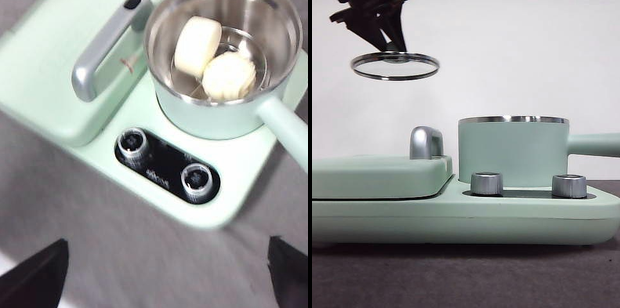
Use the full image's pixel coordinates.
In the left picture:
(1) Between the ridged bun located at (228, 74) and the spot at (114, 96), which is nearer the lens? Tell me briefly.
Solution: The ridged bun located at (228, 74) is closest.
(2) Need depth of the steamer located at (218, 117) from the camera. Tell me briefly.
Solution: Maybe 35.2 centimetres.
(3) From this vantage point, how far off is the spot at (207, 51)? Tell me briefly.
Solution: 37.2 centimetres.
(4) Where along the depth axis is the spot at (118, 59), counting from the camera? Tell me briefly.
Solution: The depth is 41.5 centimetres.
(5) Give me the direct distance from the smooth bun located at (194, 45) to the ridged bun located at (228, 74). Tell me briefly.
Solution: Looks like 4.7 centimetres.
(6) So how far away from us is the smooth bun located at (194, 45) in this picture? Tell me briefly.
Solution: Maybe 37.1 centimetres.
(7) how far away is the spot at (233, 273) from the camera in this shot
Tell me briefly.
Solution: The spot at (233, 273) sits about 40.1 centimetres away.
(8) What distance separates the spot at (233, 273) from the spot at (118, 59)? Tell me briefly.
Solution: I get 28.1 centimetres.
